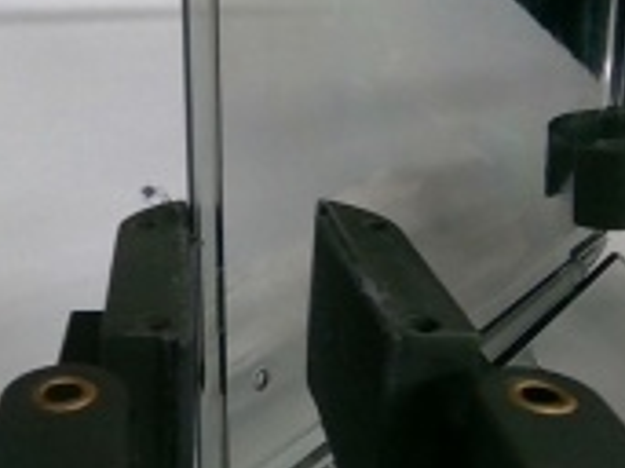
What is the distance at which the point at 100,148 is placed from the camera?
21.3 cm

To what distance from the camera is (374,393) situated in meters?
0.083

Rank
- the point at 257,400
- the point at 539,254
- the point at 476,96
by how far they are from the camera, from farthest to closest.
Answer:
the point at 539,254 > the point at 476,96 > the point at 257,400

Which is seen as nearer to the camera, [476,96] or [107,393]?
[107,393]

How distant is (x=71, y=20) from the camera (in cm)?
24.4

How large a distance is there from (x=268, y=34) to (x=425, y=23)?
0.216ft

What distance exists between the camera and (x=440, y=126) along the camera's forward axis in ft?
0.634

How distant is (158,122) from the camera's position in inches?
9.31

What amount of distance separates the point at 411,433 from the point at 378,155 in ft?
0.329

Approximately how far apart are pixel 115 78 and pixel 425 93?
0.332ft

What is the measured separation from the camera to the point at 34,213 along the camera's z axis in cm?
18.4

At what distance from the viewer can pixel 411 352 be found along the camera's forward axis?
0.079 meters

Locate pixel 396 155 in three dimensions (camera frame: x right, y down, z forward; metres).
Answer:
(0.018, -0.017, 0.180)

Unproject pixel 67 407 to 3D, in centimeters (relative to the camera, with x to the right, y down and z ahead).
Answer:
(-2.1, 1.5, 6.6)

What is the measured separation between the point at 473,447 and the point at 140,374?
0.104 feet

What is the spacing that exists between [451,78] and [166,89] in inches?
3.85

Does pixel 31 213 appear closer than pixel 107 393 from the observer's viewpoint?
No

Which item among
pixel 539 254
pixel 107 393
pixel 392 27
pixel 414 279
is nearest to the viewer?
pixel 107 393

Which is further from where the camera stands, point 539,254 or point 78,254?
point 539,254

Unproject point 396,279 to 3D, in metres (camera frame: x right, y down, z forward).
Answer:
(0.009, 0.005, 0.090)

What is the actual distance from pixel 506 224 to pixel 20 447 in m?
0.178

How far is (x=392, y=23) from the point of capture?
0.171 meters

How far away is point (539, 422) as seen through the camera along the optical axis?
0.234 ft
